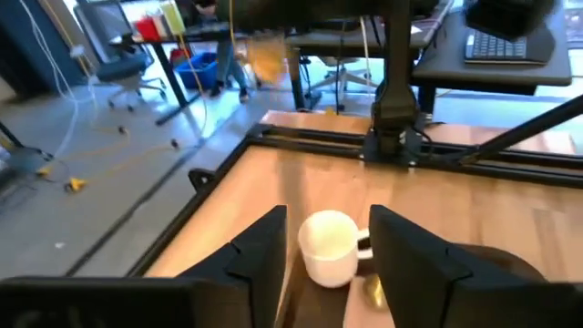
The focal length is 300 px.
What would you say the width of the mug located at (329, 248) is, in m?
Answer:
0.081 m.
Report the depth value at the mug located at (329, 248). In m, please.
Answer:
0.455 m.
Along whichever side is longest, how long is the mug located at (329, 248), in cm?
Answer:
11.6 cm.
